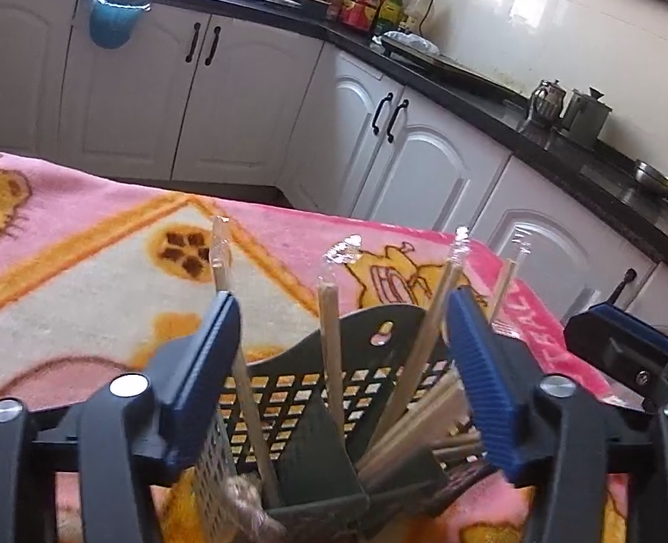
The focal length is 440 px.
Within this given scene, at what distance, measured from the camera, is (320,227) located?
1.912 feet

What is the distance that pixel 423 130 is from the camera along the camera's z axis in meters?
1.048

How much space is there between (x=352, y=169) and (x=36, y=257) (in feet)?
3.412

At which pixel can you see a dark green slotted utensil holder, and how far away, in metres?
[317, 457], 0.225 metres

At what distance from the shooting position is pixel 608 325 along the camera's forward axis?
14.3 centimetres

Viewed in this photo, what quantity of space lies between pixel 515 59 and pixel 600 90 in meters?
0.363

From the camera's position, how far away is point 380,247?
59.7cm

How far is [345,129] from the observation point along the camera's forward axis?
1297mm

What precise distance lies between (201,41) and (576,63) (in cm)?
120.0

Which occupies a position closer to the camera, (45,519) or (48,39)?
(45,519)

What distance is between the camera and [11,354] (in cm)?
26.5

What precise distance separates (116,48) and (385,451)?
1.258m

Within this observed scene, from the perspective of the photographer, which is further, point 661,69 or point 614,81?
point 614,81

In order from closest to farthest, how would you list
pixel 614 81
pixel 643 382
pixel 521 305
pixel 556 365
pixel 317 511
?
pixel 643 382 → pixel 317 511 → pixel 556 365 → pixel 521 305 → pixel 614 81

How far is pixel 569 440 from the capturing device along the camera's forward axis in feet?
0.223

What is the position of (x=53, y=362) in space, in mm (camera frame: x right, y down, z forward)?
(-209, 77, 281)

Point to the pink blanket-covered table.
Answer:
[52, 285]

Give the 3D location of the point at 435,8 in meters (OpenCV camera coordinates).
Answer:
(0.437, -1.098, 1.596)

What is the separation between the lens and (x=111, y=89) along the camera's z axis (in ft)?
3.586
